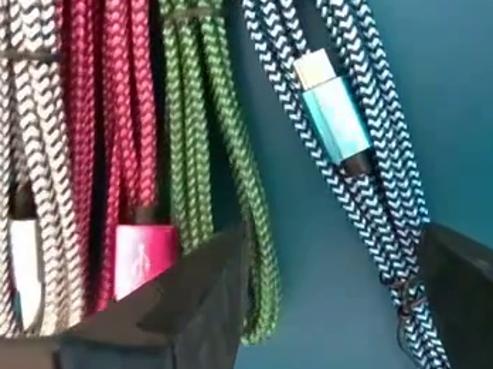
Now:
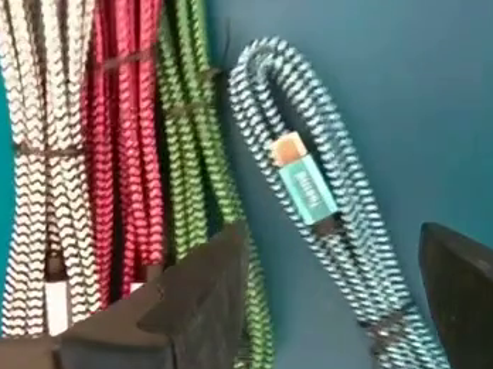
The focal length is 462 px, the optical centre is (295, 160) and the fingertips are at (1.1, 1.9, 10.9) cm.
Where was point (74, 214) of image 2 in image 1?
[46, 136]
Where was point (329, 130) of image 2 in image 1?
[366, 48]
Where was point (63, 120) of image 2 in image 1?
[31, 14]
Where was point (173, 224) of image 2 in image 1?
[169, 157]
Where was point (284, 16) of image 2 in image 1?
out of view
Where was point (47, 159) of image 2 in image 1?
[10, 63]
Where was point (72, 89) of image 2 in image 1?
out of view
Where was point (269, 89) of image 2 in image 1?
out of view
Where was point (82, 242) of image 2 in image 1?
[57, 173]
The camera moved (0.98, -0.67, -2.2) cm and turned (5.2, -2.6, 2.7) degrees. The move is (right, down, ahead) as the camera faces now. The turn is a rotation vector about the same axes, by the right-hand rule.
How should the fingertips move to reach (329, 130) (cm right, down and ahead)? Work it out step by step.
Same point in image 1: (366, 48)
Lens distortion: small
Corrected for the turn = (366, 48) rotated by (-5.2, 2.6, -2.7) degrees = (382, 87)
Parallax in x = 382 - 329 = 53 px
Pixels from centre = 382 - 295 = 87 px
Depth = (focal length * move right - pixels from centre * move ahead) / parallax = (462 * 0.98 - 87 * (-2.2)) / 53 = (452.76 - (-191.4)) / 53 = 644.16 / 53 = 12.2 cm
Right of the camera = (x - centre x) * depth / focal length = (329 - 295) * 12.2 / 462 = 0.9 cm
Down from the camera = (y - centre y) * depth / focal length = (130 - 160) * 12.2 / 462 = -0.8 cm
Offset = (right, down, depth) - fingertips = (0.9, -0.8, 12.2) - (1.1, 1.9, 10.9) = (-0.2, -2.7, 1.3) cm
Between the fingers? no
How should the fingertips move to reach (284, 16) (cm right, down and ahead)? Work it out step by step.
Same point in image 1: out of view, so can't triangulate
Depth ~ 13.8 cm
Right of the camera = (x - centre x) * depth / focal length = (284 - 295) * 13.8 / 462 = -0.3 cm
Down from the camera = (y - centre y) * depth / focal length = (16 - 160) * 13.8 / 462 = -4.3 cm
Offset = (right, down, depth) - fingertips = (-0.3, -4.3, 13.8) - (1.1, 1.9, 10.9) = (-1.4, -6.2, 2.9) cm
Between the fingers? no
